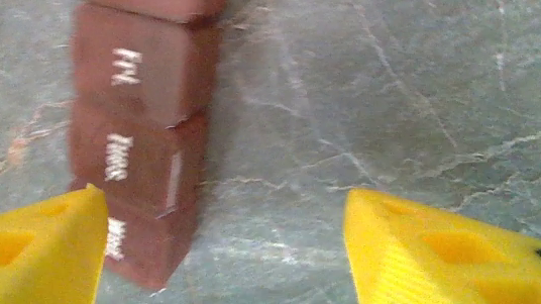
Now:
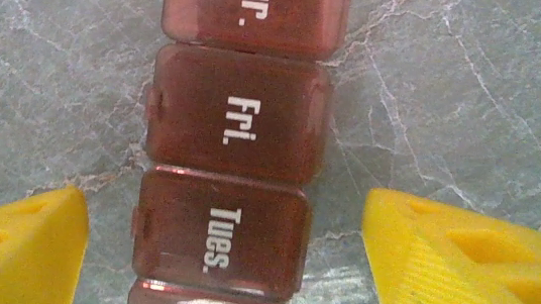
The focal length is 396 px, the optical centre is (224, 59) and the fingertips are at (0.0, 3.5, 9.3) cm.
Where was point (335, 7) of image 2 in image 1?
out of view
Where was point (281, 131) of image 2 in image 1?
[157, 78]
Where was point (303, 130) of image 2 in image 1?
[174, 79]
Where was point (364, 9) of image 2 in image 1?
out of view
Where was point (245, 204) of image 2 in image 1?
[134, 131]
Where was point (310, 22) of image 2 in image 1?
out of view
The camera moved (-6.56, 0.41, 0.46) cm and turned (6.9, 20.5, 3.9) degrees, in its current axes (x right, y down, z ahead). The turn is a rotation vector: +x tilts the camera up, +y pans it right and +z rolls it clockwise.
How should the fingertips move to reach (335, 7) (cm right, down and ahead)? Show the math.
In image 1: out of view, so can't triangulate
Depth ≈ 8.4 cm
Right of the camera = (x − centre x) × depth / focal length = (335 − 224) × 8.4 / 396 = 2.4 cm
Down from the camera = (y − centre y) × depth / focal length = (7 − 59) × 8.4 / 396 = -1.1 cm
Offset = (right, down, depth) − fingertips = (2.4, -1.1, 8.4) − (0.0, 3.5, 9.3) = (2.4, -4.6, -0.9) cm
Would the fingertips close on that exact spot? no
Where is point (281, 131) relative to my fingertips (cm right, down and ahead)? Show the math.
In image 1: (157, 78)
Lens distortion: small
Without the rotation = (157, 78) rotated by (-6.9, -20.5, -3.9) degrees = (-4, 144)
Shift in x = -4 − 281 = -285 px
Pixels from centre = -4 − 224 = -228 px
Depth = (focal length × move right − pixels from centre × move ahead) / shift = (396 × (-6.56) − (-228) × 0.46) / (-285) = (-2597.76 − (-104.88)) / (-285) = -2492.88 / (-285) = 8.7 cm
Right of the camera = (x − centre x) × depth / focal length = (281 − 224) × 8.7 / 396 = 1.3 cm
Down from the camera = (y − centre y) × depth / focal length = (131 − 59) × 8.7 / 396 = 1.6 cm
Offset = (right, down, depth) − fingertips = (1.3, 1.6, 8.7) − (0.0, 3.5, 9.3) = (1.3, -1.9, -0.6) cm
Would the fingertips close on that exact spot? no
